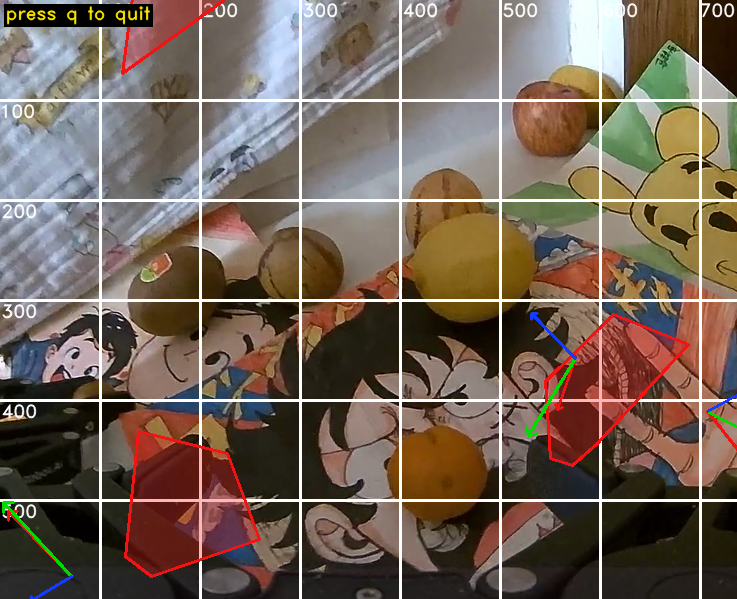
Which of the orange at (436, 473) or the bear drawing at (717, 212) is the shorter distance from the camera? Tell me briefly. The orange.
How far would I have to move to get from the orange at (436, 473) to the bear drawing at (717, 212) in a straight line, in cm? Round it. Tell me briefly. Straight line: 28cm.
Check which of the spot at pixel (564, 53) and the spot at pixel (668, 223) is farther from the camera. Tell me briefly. The spot at pixel (564, 53) is more distant.
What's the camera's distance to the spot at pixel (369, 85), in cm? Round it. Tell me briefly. I'd estimate 32cm.
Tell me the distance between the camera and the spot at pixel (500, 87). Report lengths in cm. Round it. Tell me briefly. Approximately 41cm.
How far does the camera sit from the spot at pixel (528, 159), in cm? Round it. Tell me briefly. 38cm from the camera.
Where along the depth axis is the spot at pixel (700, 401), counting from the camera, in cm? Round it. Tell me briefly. Roughly 17cm from the viewpoint.
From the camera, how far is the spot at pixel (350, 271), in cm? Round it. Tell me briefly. Its depth is about 31cm.
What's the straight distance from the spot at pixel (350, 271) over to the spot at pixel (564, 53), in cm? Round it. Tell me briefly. Just about 33cm.
